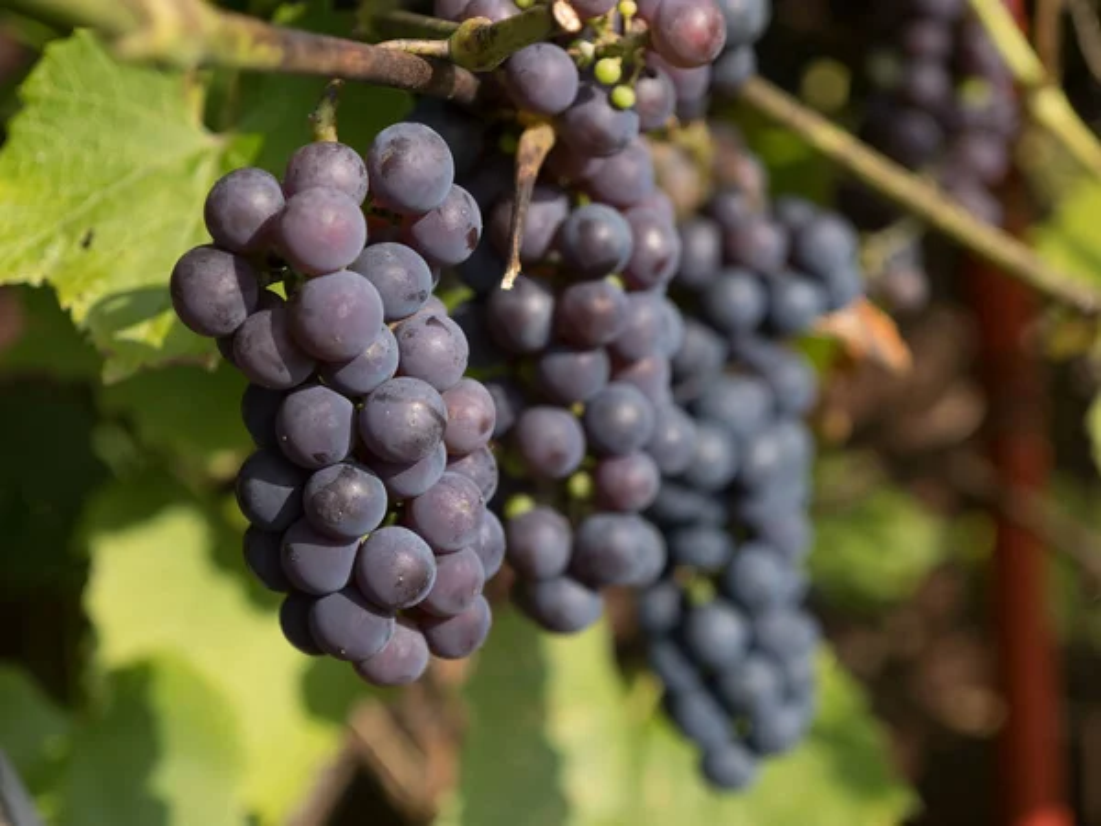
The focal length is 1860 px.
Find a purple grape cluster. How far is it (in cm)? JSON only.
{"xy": [744, 479], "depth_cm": 42.8}
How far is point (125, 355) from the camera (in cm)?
35.3
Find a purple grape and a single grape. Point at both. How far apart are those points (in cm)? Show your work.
Purple grape: at (410, 169), depth ≈ 29.8 cm
Single grape: at (336, 316), depth ≈ 29.0 cm
Gap across the image ≈ 2.6 cm
Depth gap = 29.8 - 29.0 = 0.8 cm
Straight-line distance = sqrt(gap across the image^2 + depth gap^2) = sqrt(2.6^2 + 0.8^2) = 2.7 cm
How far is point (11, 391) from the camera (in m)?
0.514
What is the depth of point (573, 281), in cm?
34.7
